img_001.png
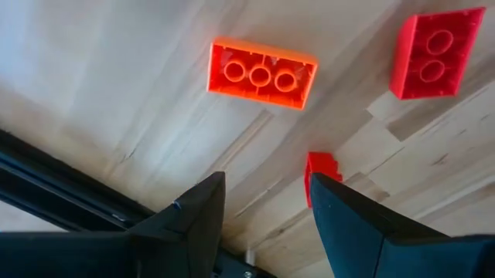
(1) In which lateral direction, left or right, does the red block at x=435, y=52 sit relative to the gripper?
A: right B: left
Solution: A
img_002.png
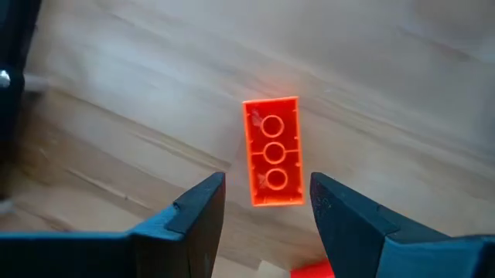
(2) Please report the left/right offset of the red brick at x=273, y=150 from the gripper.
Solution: Right by 0.5 centimetres.
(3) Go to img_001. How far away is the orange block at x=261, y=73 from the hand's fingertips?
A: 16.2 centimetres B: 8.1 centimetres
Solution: B
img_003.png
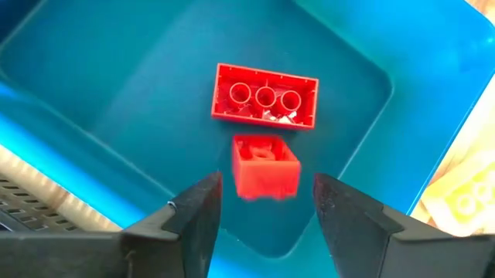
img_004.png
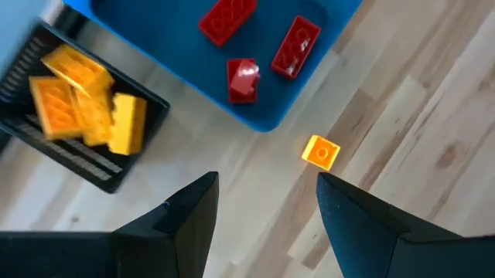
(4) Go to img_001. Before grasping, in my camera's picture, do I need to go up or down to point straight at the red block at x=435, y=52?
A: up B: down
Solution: A
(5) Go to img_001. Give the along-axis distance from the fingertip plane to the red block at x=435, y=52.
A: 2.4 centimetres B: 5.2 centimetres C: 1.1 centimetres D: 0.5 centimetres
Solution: B
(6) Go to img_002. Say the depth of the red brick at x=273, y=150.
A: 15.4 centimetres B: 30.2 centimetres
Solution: A
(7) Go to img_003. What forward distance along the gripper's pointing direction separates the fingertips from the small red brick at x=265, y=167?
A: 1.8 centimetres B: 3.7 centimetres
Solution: A
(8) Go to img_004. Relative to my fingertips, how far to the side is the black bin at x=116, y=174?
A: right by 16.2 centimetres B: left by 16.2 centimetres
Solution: B
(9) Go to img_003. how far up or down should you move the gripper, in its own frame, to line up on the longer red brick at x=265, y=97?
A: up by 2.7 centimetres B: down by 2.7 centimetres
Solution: A
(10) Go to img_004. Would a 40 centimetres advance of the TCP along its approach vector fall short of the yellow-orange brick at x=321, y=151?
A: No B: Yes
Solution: A
